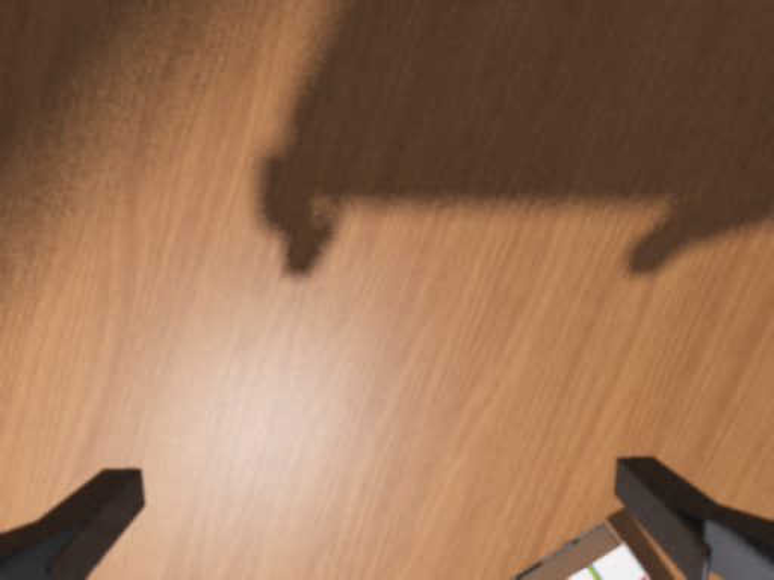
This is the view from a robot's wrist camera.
<question>What two moves in the plane at right angles to the fingers would put the TCP in line with the point at (x=597, y=287)? No need to be exact.</question>
<answer>9 centimetres to the right, 3 centimetres up</answer>
<question>How far to the side of the end effector does the point at (x=724, y=299) lie? No need to be exact.</question>
<answer>14 centimetres to the right</answer>
<question>Vertical misalignment, gripper frame, to the point at (x=425, y=269): how much and which way? No need to be exact.</question>
<answer>4 centimetres up</answer>
<question>In the gripper frame, how far must I translate up or down so I'm aligned with the point at (x=724, y=299)? No need to be exact.</question>
<answer>3 centimetres up</answer>
<question>In the direction the gripper is pointing, how far off is the point at (x=425, y=269)? No need to be exact.</question>
<answer>8 centimetres</answer>
<question>Is the gripper currently to the right of the point at (x=425, y=269), so that it must move left?</question>
<answer>no</answer>
<question>In the approach direction, what's the distance between the fingertips and the point at (x=597, y=287)? No need to be exact.</question>
<answer>8 centimetres</answer>
<question>how much further does the gripper need to advance to be level with the point at (x=724, y=299)
No need to be exact.</question>
<answer>8 centimetres</answer>
